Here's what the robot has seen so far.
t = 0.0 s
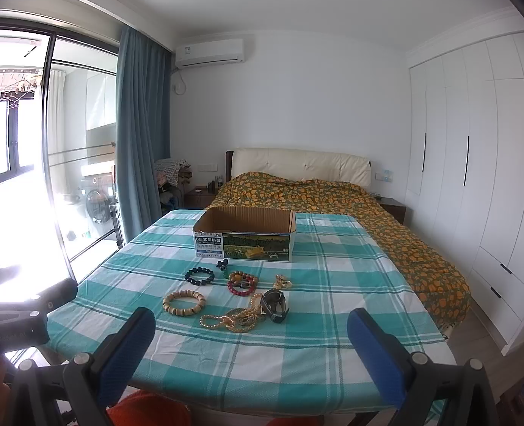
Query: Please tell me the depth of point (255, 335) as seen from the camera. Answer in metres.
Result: 0.36 m
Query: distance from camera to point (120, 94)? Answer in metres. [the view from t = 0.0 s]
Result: 1.55 m
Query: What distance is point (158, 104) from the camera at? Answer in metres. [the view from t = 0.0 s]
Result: 2.32 m
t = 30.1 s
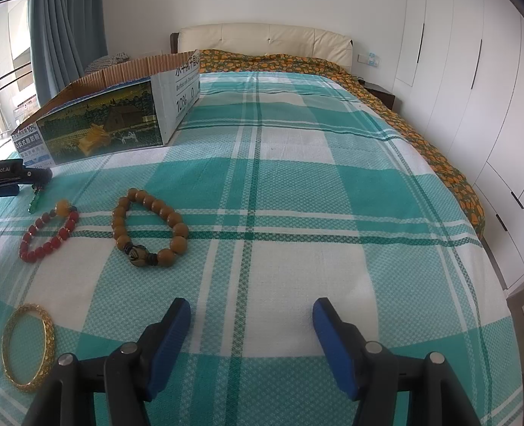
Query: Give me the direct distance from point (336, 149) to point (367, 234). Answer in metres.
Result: 0.12 m
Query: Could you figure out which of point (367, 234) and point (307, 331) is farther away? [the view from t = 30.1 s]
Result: point (367, 234)
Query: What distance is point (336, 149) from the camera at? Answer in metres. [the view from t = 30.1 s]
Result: 0.23 m
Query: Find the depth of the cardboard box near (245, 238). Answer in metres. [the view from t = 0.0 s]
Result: 0.60 m
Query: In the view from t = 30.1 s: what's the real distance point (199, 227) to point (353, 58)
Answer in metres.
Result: 2.58 m
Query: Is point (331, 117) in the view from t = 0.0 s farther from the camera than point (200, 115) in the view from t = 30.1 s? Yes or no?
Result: yes
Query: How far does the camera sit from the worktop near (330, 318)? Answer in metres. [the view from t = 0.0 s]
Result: 0.40 m
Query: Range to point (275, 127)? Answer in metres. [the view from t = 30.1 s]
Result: 0.26 m
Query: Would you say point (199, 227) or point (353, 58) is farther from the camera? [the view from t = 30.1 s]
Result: point (353, 58)
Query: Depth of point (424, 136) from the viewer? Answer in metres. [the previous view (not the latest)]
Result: 2.06 m
